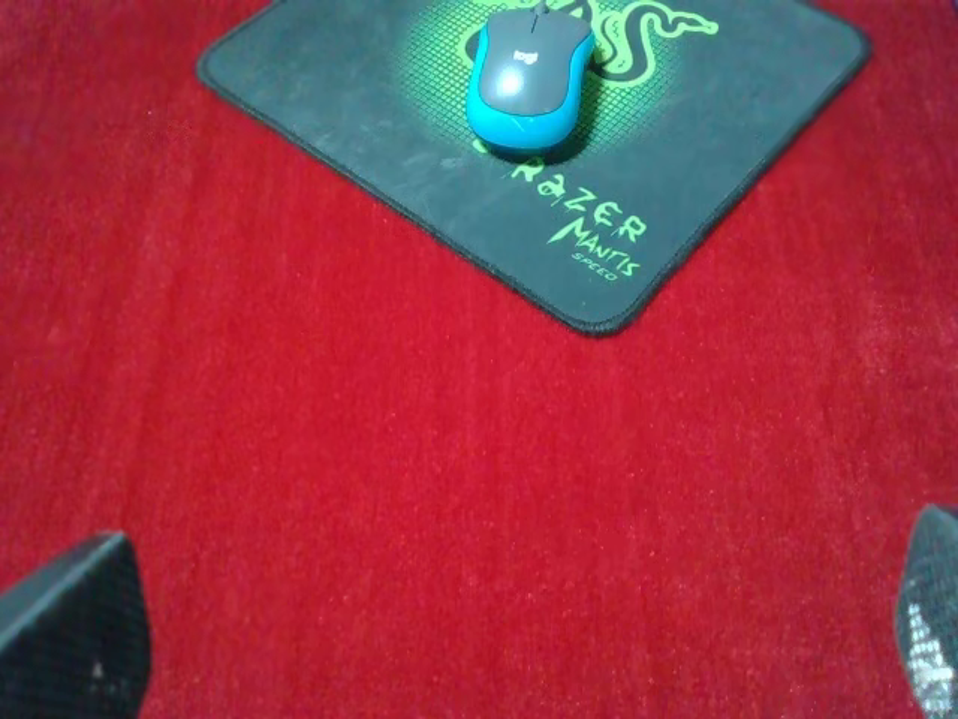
To line the gripper up with the mouse at (527, 83) in its own frame, it must move 30mm up.
To be level with the mouse at (527, 83), the gripper must still advance 340mm.
The mouse at (527, 83) is positioned to the gripper's right.
